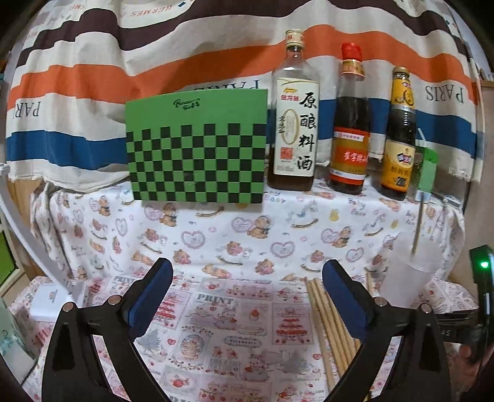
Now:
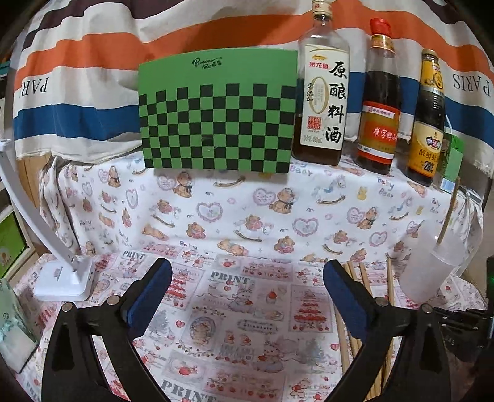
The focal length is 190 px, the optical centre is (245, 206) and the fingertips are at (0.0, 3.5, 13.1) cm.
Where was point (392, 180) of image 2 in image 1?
[364, 199]
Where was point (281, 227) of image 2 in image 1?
[260, 251]
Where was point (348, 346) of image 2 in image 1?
[329, 355]
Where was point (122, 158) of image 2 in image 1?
[111, 188]
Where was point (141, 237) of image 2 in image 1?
[131, 263]
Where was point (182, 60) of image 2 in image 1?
[164, 101]
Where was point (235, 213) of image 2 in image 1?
[216, 240]
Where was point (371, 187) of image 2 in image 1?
[342, 209]
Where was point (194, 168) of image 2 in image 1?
[177, 201]
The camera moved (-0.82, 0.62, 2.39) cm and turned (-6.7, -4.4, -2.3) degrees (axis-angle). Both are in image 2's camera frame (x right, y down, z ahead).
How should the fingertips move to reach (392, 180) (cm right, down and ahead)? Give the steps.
Same point in image 1: (364, 199)
Lens distortion: too large to triangulate
Depth by eye ≈ 20.8 cm
Right of the camera ≈ 20.9 cm
Down from the camera ≈ -3.7 cm
From the fingertips = (right, down, depth) - fingertips = (20.9, -3.7, 20.8) - (0.0, 3.5, 13.1) = (20.9, -7.2, 7.7) cm
Would the fingertips close on that exact spot? no
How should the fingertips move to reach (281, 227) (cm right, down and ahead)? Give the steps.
Same point in image 1: (260, 251)
Lens distortion: small
With the camera's turn undone = (260, 251) rotated by (6.7, 4.4, 2.3) degrees = (273, 229)
Parallax in x = 273 - 281 = -8 px, too small to triangulate
Depth by eye ≈ 25.9 cm
Right of the camera = (x - centre x) * depth / focal length = (281 - 245) * 25.9 / 190 = 4.9 cm
Down from the camera = (y - centre y) * depth / focal length = (227 - 206) * 25.9 / 190 = 2.9 cm
From the fingertips = (right, down, depth) - fingertips = (4.9, 2.9, 25.9) - (0.0, 3.5, 13.1) = (4.9, -0.6, 12.8) cm
Would the fingertips close on that exact spot? no
